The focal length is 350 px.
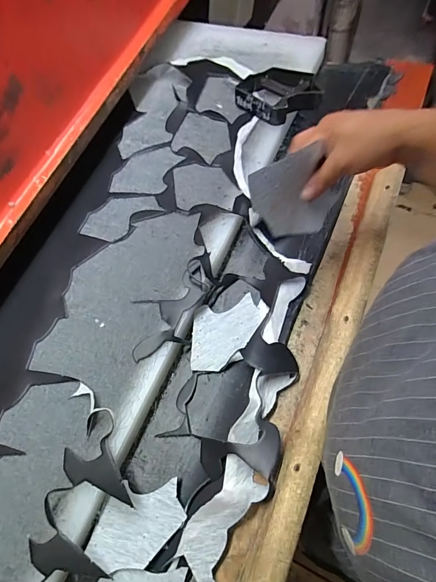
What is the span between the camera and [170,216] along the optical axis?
1.974ft

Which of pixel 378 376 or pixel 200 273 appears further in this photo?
pixel 200 273

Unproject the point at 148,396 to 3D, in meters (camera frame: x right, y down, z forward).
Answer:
(-0.095, 0.148, 0.451)

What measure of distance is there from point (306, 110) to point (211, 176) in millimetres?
223

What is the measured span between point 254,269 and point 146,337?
208mm

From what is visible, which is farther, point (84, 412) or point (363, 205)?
point (363, 205)

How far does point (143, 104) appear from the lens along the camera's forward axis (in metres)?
0.753

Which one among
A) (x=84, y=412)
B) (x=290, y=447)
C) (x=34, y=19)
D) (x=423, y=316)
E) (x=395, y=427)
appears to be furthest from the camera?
(x=34, y=19)

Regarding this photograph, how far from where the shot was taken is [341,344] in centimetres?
44.4

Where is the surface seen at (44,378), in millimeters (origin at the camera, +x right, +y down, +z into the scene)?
(-245, 129, 469)

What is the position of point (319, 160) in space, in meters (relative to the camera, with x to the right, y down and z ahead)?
(0.114, -0.139, 0.428)

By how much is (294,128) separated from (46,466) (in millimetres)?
731

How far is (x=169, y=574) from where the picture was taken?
345mm

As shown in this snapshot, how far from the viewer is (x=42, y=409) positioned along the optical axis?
447 millimetres

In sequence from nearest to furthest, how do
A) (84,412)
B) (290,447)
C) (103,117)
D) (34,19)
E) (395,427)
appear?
(395,427) → (290,447) → (84,412) → (34,19) → (103,117)

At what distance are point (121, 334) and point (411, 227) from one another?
1.819 m

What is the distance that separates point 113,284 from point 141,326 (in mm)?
88

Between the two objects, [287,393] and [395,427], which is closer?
[395,427]

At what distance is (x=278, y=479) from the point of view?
37.7 centimetres

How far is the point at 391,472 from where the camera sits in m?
0.182

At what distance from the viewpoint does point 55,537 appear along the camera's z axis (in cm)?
36.1

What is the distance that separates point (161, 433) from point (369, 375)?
0.306m

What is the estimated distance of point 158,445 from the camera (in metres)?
0.443
